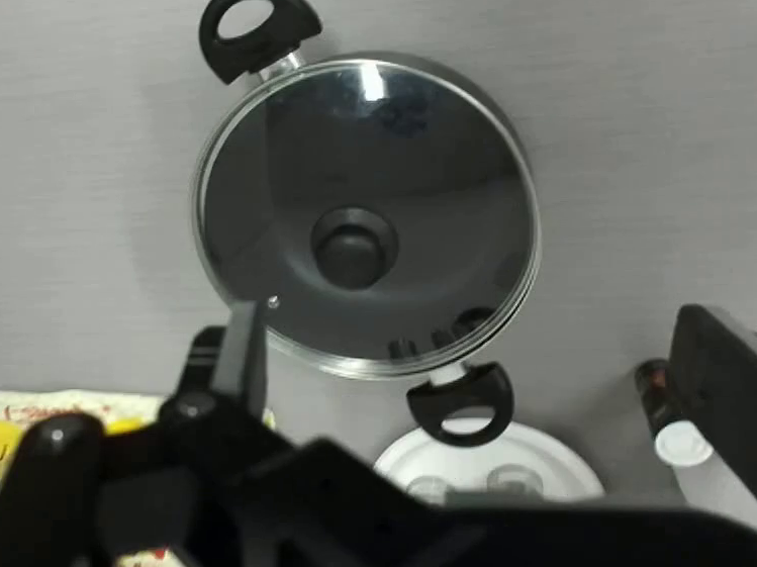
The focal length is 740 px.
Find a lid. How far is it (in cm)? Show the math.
Position in the image: (368, 211)
Edges: (201, 245), (531, 188)
Size in the image = sqrt((531 - 201)^2 + (245 - 188)^2) = 335 px
Real size ≈ 24.1 cm
Distance from the camera = focal length * real size / size in the image = 740 * 24.1 / 335 = 53.2 cm
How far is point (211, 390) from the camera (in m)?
0.12
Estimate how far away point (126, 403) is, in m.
0.77
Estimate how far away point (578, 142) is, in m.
0.57
